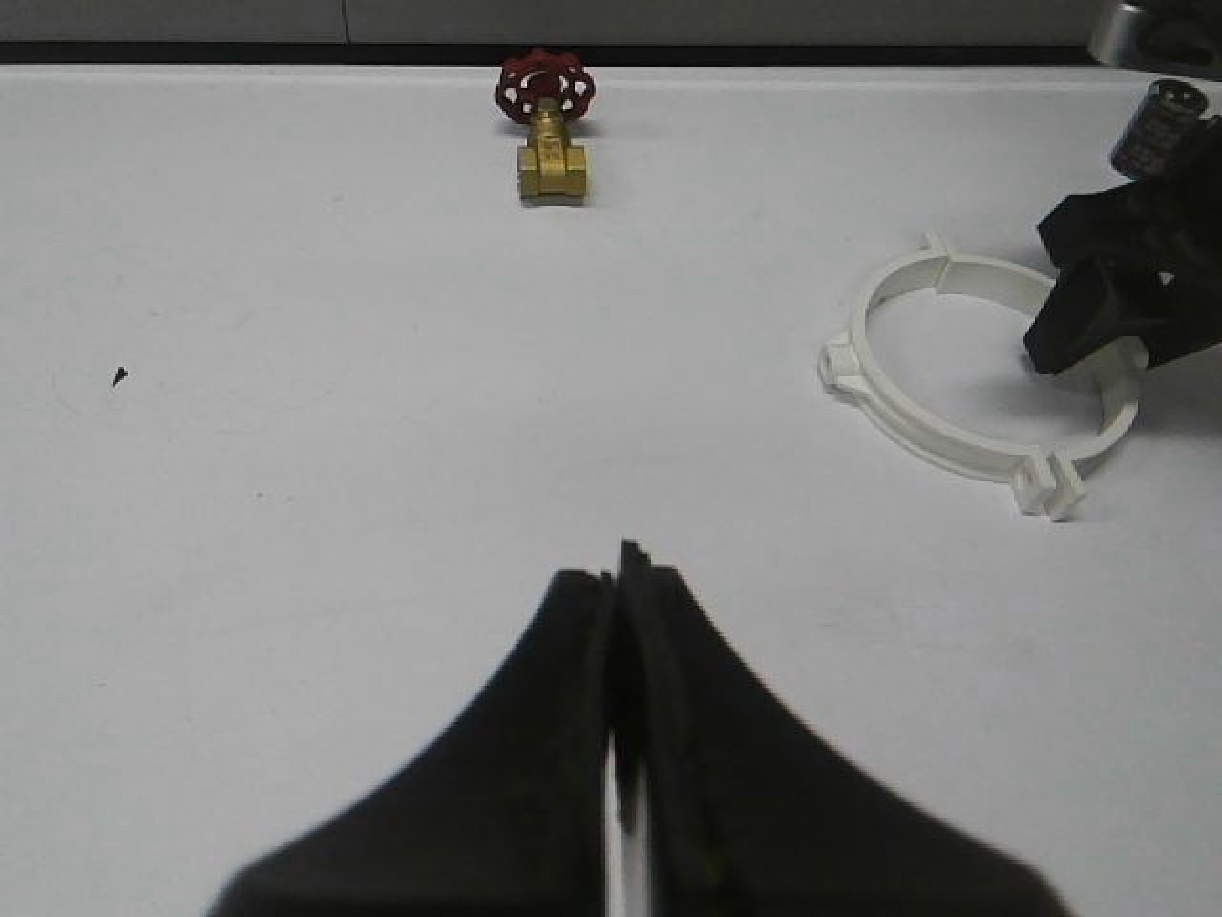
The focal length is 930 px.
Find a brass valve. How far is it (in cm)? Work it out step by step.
Pixel: (545, 90)
Opposite edges: (544, 50), (544, 195)
Apparent size = 195 - 50 = 145 px
True size ≈ 7.4 cm
Distance = focal length × true size / apparent size = 930 × 7.4 / 145 = 47.5 cm
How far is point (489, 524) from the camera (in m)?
0.364
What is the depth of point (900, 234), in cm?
48.4
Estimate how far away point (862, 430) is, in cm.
40.4
